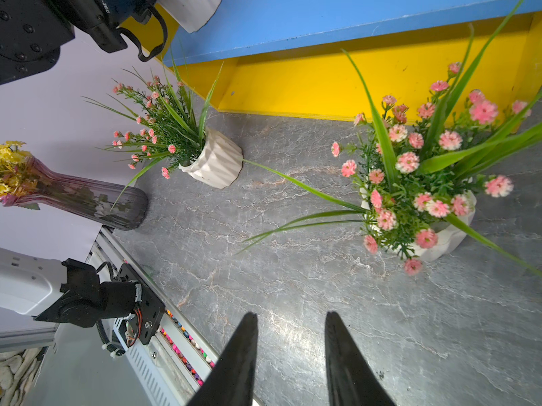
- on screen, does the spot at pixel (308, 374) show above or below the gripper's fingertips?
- The spot at pixel (308, 374) appears below the gripper's fingertips in the picture.
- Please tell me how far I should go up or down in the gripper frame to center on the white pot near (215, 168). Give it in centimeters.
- Shift 4.4 centimeters down.
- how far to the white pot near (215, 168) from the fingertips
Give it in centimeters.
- Distance is 33.3 centimeters.
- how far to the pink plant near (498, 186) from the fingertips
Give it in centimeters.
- Distance is 12.3 centimeters.
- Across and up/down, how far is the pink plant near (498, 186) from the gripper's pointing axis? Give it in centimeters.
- You'd move 10.7 centimeters right and 4.0 centimeters up.
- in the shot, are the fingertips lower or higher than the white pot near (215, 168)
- The fingertips are lower in the shot.
